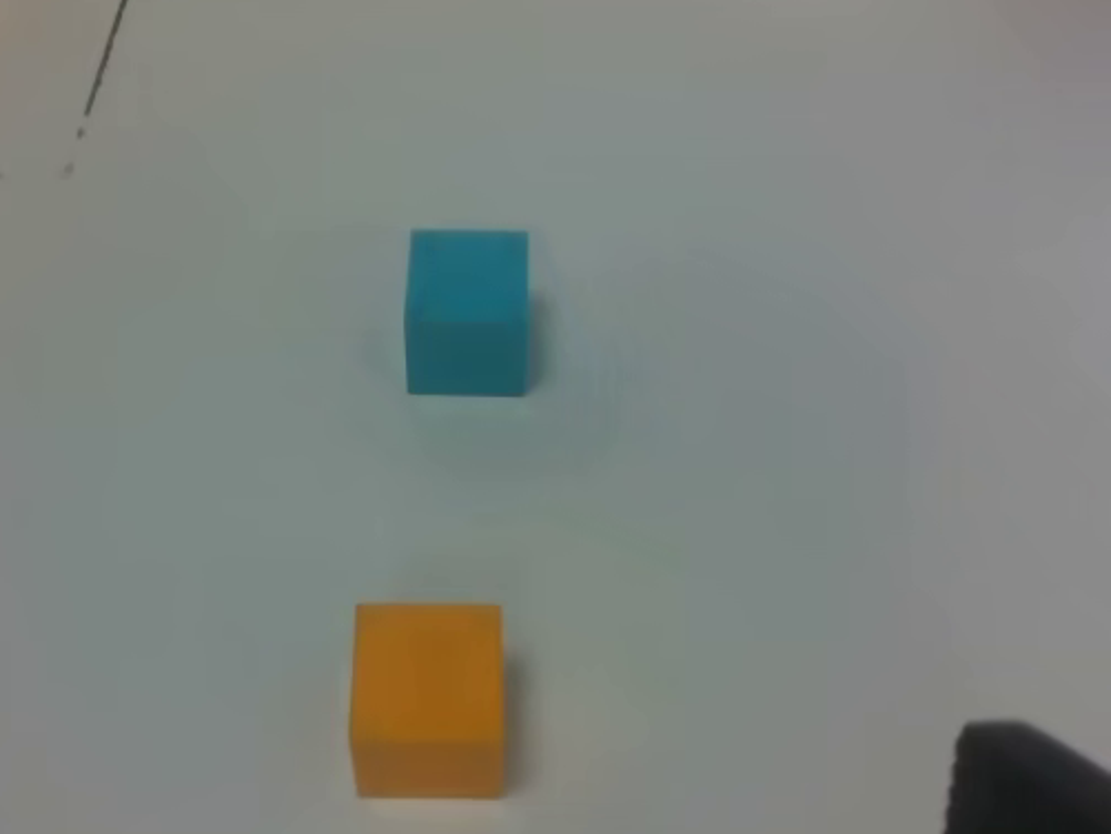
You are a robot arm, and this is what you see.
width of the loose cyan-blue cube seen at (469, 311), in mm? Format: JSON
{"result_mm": 35}

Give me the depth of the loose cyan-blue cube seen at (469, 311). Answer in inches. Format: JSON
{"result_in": 15.3}

